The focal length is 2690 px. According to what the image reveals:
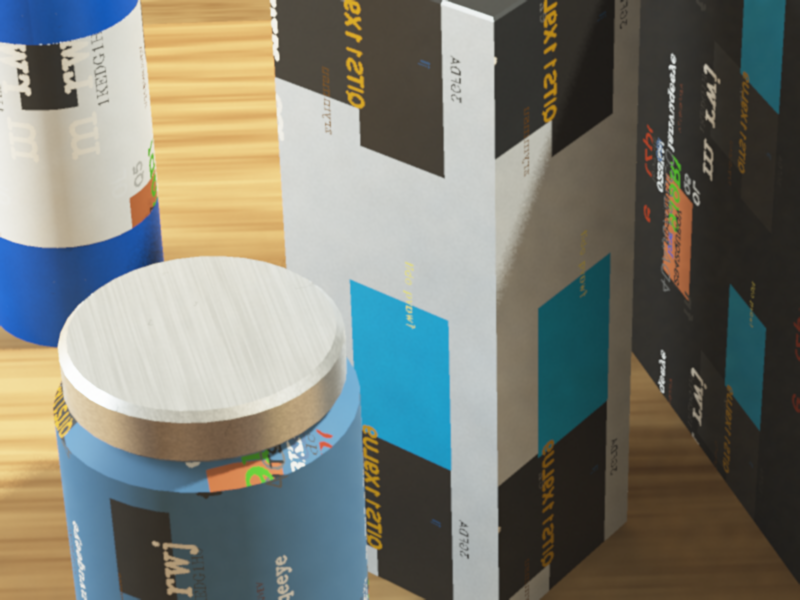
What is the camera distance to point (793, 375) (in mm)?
761

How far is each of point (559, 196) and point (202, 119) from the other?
13.04 inches

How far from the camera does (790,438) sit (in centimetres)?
77.3

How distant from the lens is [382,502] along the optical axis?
780mm

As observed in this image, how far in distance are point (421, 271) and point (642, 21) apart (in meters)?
0.141

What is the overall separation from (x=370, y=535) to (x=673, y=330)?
12.5cm

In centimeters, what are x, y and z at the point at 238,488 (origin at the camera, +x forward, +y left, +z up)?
(62.9, 3.8, -4.4)

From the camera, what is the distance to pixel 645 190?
0.846 metres

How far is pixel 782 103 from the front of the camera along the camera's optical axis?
730 mm

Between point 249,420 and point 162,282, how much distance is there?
5.8cm

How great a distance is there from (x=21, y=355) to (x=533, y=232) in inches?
9.79

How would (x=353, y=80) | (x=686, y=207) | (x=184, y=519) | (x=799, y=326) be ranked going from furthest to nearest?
1. (x=686, y=207)
2. (x=799, y=326)
3. (x=353, y=80)
4. (x=184, y=519)

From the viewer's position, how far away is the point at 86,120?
0.855 m

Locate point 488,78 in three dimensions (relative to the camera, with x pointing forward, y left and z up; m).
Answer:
(0.673, -0.022, 0.055)

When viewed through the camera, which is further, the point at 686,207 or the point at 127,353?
the point at 686,207

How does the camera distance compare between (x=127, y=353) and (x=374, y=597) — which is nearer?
(x=127, y=353)

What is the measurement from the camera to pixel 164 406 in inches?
24.54

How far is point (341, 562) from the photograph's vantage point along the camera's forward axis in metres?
0.664

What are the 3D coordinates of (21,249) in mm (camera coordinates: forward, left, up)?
(883, 124, 17)

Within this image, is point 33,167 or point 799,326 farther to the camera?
point 33,167

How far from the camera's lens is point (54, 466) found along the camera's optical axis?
84.7 cm

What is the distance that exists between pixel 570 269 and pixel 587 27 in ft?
0.237

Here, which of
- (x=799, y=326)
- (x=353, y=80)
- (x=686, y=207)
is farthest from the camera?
(x=686, y=207)
